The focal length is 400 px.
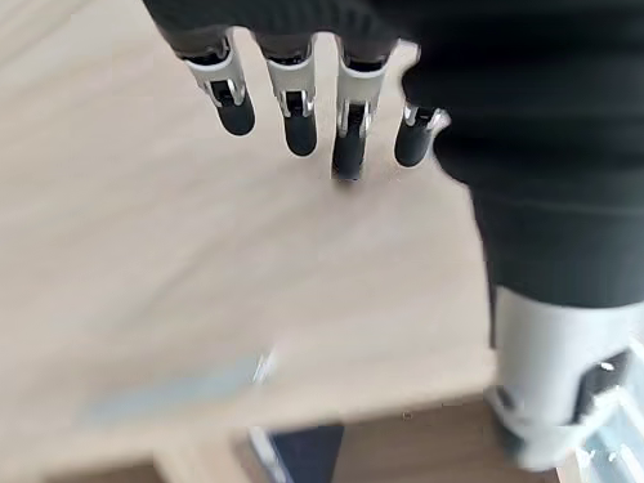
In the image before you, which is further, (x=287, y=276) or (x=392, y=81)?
(x=392, y=81)

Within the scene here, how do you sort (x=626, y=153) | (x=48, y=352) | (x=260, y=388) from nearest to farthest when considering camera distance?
1. (x=626, y=153)
2. (x=260, y=388)
3. (x=48, y=352)

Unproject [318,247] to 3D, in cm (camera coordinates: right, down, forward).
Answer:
(-0.1, 0.2, 15.2)

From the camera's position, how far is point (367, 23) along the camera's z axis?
74 millimetres

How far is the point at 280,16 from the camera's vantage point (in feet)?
0.251

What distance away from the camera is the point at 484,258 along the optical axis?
0.068 metres

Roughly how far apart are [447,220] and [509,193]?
0.113 m

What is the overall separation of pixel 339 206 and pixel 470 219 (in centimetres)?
5.6

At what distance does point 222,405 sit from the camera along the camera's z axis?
13.6 centimetres

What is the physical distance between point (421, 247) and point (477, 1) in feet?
0.330

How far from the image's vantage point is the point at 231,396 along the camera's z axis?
0.447ft

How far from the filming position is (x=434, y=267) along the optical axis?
148 mm

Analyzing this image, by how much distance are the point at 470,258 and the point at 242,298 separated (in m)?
0.093

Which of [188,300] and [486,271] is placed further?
[188,300]

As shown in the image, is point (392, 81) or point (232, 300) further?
point (392, 81)

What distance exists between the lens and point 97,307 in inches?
6.36

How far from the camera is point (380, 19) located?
0.064 meters

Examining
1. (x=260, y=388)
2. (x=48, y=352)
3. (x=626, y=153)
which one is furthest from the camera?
(x=48, y=352)

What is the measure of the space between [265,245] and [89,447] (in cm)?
10.1

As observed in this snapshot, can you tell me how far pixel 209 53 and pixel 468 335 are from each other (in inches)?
5.30

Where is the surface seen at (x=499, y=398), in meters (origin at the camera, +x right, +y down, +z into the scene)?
(0.035, 0.031, 0.077)

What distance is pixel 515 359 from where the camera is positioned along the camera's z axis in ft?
0.227

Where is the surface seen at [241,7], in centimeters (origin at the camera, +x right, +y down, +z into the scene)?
(-1.5, -4.3, 7.6)
